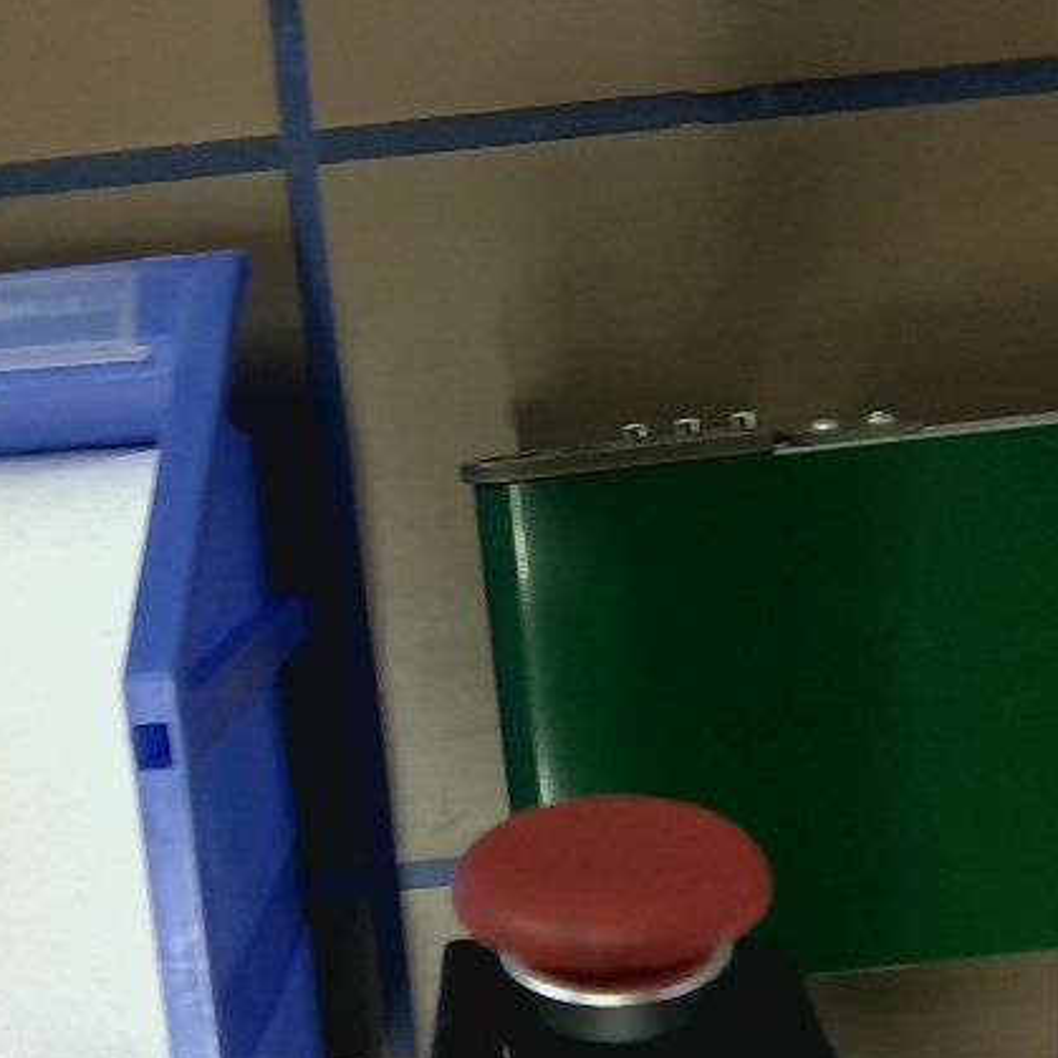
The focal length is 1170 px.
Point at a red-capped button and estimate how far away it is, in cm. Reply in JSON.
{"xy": [604, 890], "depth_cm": 14.8}
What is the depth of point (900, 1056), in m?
0.41
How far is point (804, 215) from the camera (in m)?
0.36
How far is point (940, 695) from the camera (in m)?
0.32
